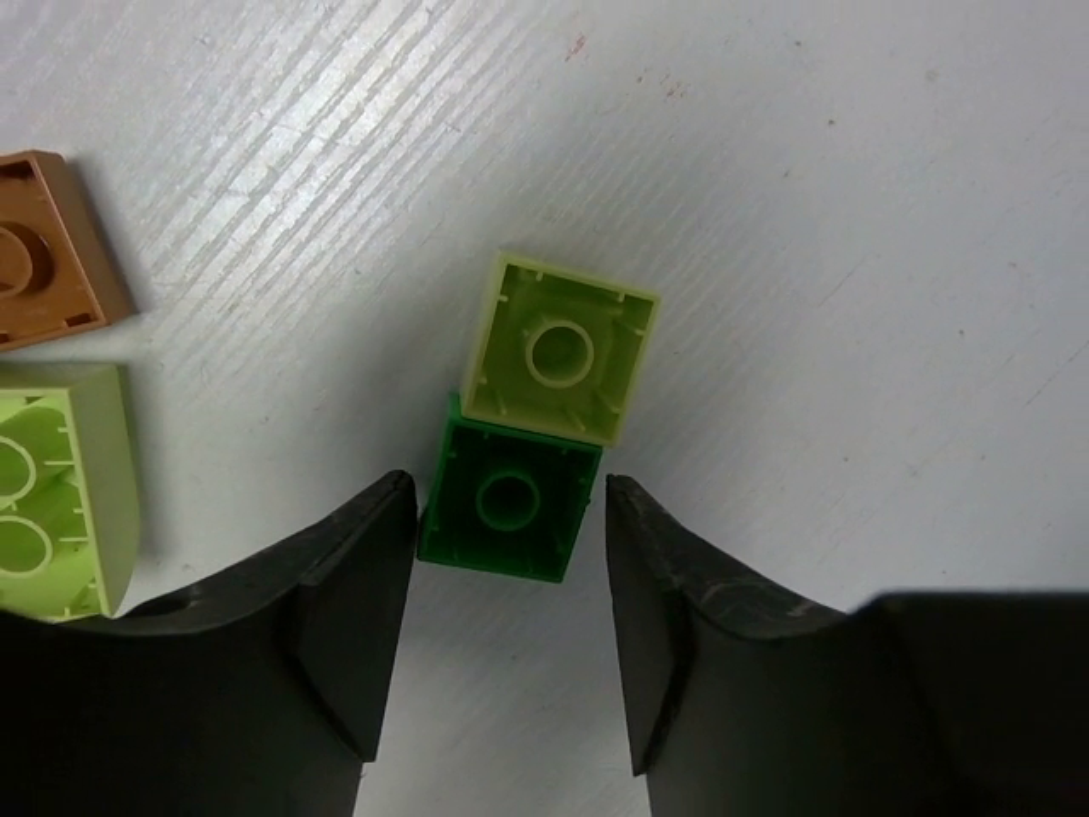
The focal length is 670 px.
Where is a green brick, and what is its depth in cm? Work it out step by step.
Position in the image: (553, 366)
Endpoints: (482, 334), (635, 374)
Apparent size = √((635 − 482)² + (374 − 334)²) = 158 px
True size ≈ 3.1 cm
Distance from the camera = focal length × true size / apparent size = 670 × 3.1 / 158 = 13.1 cm
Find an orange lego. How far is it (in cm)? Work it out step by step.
Position in the image: (62, 290)
Endpoints: (66, 162), (66, 336)
Apparent size = 336 − 162 = 174 px
True size ≈ 3.2 cm
Distance from the camera = focal length × true size / apparent size = 670 × 3.2 / 174 = 12.3 cm
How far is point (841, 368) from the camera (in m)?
0.161
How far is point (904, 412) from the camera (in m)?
0.167
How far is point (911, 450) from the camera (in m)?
0.171
